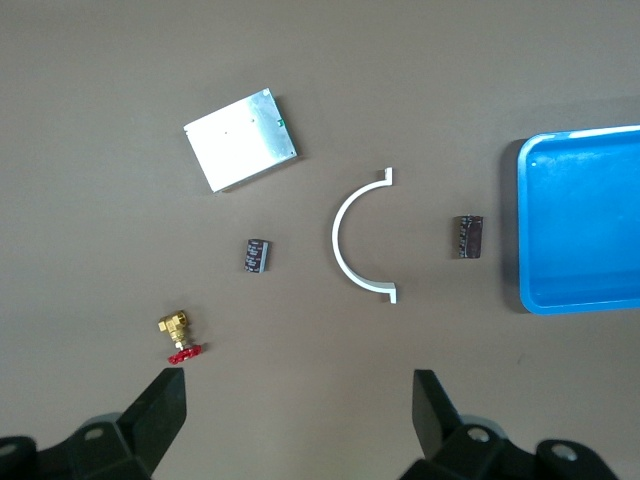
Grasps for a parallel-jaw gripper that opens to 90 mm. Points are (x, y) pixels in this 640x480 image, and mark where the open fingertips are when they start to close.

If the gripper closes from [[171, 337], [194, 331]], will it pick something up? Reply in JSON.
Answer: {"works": true}

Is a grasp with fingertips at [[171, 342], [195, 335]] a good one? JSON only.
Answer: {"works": true}

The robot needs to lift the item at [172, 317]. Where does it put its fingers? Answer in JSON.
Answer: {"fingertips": [[171, 309], [190, 360]]}

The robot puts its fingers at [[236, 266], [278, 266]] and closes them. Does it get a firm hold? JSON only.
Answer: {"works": true}

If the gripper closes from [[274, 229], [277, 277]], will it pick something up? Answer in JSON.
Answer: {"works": false, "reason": "slips"}

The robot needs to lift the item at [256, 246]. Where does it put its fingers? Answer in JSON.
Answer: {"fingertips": [[242, 251], [273, 256]]}

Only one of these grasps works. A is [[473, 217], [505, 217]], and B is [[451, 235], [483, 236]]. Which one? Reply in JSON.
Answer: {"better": "B", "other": "finger_hits_object"}

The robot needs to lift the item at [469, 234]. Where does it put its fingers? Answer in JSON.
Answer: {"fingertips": [[465, 263], [470, 208]]}

